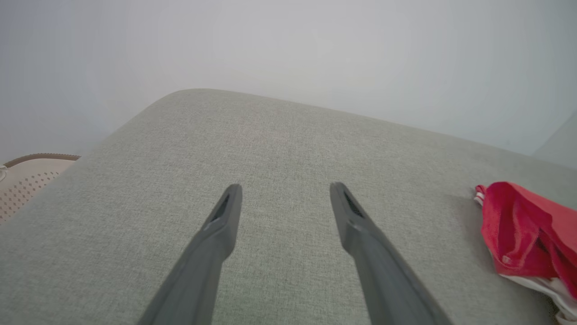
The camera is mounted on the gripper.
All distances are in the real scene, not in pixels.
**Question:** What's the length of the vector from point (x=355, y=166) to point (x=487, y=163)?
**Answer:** 250 millimeters

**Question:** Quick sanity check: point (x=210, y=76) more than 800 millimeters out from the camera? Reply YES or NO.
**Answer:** NO

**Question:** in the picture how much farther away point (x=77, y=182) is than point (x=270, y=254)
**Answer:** 44 millimeters

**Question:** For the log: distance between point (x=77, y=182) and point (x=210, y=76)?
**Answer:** 417 millimeters

